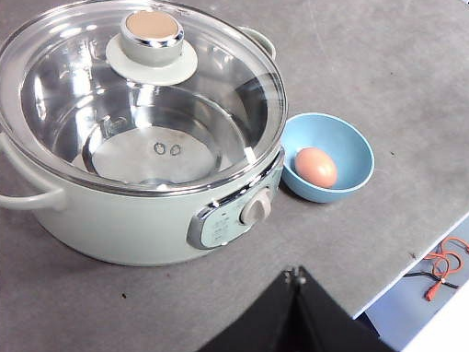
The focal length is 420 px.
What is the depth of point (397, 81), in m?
0.683
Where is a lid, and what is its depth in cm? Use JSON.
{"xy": [120, 144], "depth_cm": 41.2}
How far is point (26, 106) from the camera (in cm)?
32.9
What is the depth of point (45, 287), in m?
0.373
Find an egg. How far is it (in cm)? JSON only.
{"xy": [315, 165], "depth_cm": 49.4}
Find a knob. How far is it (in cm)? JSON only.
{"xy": [256, 211], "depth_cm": 36.0}
